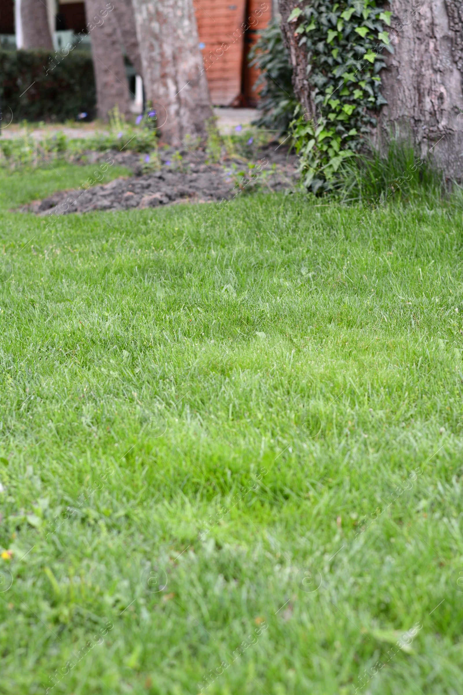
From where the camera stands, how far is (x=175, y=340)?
10.7ft

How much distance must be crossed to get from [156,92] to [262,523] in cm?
767

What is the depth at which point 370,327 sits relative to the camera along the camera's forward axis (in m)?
3.29

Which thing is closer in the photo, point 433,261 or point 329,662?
point 329,662

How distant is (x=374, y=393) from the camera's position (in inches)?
105

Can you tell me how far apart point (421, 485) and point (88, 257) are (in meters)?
3.29

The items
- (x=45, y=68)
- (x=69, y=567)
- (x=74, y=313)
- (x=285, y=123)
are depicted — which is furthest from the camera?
(x=45, y=68)

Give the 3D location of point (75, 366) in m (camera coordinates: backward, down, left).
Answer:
(-3.06, 0.10, 0.83)

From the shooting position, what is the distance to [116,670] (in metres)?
1.53

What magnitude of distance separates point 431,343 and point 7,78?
16.2 meters

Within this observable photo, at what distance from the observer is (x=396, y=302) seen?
3537 millimetres

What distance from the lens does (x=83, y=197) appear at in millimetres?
6512

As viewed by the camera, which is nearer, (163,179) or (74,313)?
(74,313)

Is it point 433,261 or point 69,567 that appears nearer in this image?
point 69,567

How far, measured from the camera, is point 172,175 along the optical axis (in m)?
6.90

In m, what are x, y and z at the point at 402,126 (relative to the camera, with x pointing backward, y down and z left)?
(-5.00, -1.92, -1.49)

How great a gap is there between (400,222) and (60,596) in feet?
12.3

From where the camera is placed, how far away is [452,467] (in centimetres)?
220

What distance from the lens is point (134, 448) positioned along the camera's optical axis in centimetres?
236

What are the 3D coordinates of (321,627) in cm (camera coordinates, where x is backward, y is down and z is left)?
(-161, 78, -25)

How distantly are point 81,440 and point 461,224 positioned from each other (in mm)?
3309

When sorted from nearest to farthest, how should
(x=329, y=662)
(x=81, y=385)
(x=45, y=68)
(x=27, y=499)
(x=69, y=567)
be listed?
1. (x=329, y=662)
2. (x=69, y=567)
3. (x=27, y=499)
4. (x=81, y=385)
5. (x=45, y=68)

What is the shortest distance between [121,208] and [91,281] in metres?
2.23
